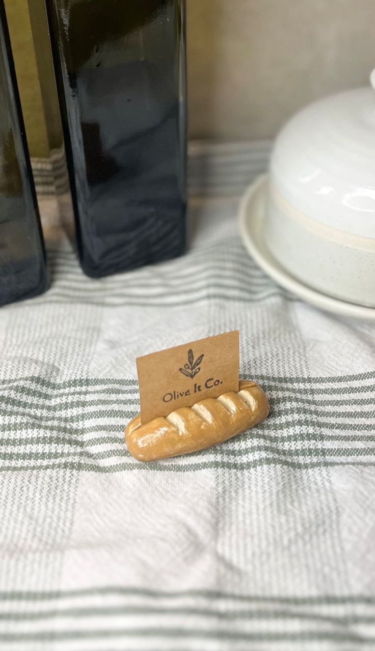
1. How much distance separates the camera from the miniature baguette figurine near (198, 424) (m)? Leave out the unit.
0.399
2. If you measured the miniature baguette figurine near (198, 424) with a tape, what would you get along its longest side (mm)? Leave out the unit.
64
